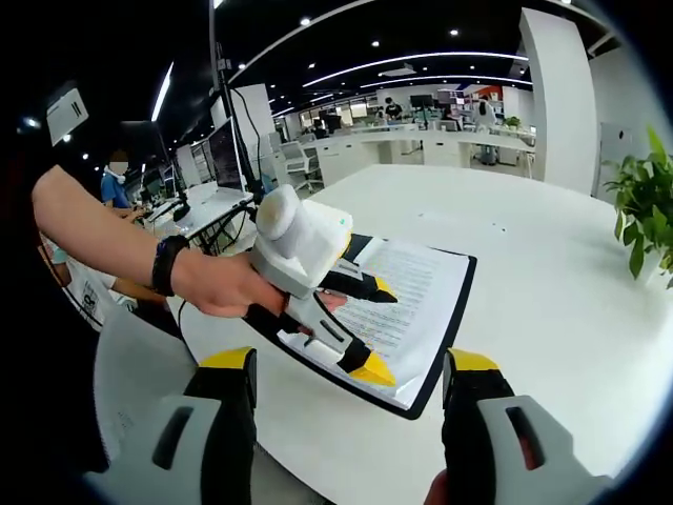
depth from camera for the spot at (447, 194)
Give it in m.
0.660 m

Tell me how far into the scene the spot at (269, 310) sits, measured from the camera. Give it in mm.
187 mm

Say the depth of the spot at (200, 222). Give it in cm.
54.0 cm

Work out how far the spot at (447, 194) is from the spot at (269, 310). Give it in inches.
26.5 in

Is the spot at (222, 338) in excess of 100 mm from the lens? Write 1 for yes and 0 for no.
1

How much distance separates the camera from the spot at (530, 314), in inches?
9.7 in

